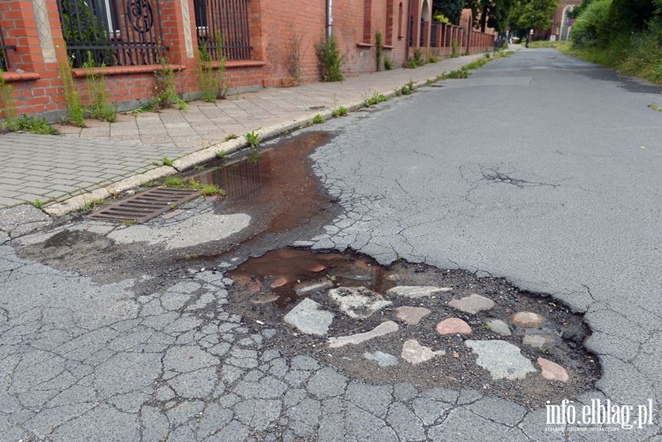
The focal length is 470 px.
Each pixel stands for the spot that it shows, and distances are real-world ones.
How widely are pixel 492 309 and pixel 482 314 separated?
97 mm

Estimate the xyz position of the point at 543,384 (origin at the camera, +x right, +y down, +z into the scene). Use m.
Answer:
(0.95, 0.73, 2.11)

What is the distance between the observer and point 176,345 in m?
2.38

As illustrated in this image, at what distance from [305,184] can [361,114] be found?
15.8 feet

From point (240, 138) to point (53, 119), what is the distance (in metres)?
2.95

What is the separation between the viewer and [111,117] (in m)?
7.56

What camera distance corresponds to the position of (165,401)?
6.63ft

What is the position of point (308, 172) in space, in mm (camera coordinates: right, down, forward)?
(-260, -558, 5461)

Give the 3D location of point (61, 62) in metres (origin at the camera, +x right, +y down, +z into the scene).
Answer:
(-4.05, -2.37, 7.08)

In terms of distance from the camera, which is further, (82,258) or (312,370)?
(82,258)

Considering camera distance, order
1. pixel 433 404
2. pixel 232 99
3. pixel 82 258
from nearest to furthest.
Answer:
pixel 433 404 → pixel 82 258 → pixel 232 99

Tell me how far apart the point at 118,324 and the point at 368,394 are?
1431 millimetres

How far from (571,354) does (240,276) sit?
1.96 m

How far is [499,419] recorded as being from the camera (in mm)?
1910

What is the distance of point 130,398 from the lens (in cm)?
204

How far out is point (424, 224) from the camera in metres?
3.89

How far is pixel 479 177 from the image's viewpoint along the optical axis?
16.5ft

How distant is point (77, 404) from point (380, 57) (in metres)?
19.6

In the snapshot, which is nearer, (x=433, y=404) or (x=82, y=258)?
(x=433, y=404)

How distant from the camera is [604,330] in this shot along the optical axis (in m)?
2.45

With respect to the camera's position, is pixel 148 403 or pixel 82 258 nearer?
pixel 148 403

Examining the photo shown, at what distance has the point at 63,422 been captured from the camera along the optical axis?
1.91 m

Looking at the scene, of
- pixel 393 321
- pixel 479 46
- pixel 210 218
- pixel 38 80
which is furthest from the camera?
pixel 479 46
